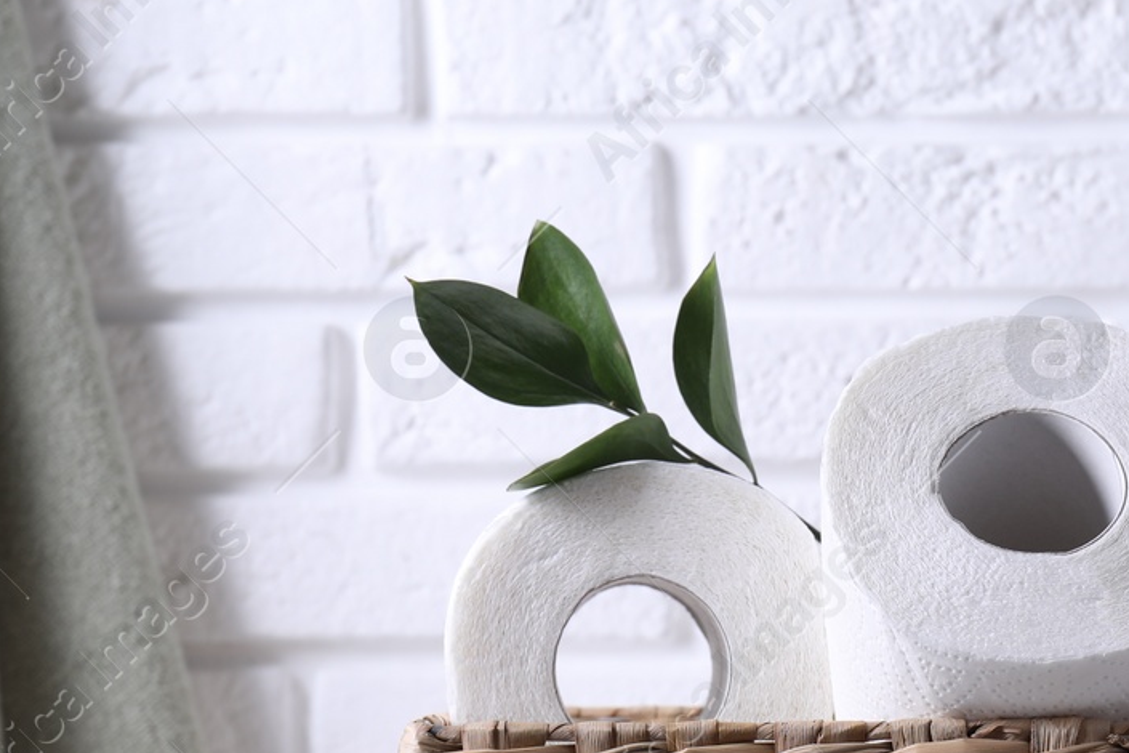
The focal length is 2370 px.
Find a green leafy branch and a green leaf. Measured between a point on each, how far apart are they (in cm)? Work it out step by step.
Green leafy branch: pixel (583, 358), depth ≈ 68.7 cm
Green leaf: pixel (708, 362), depth ≈ 70.3 cm
Gap across the image ≈ 3.6 cm
Depth gap = 70.3 - 68.7 = 1.6 cm
Total distance = sqrt(gap across the image^2 + depth gap^2) = sqrt(3.6^2 + 1.6^2) = 3.9 cm
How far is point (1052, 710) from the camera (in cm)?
61.3
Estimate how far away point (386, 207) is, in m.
0.894
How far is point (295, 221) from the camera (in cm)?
89.5
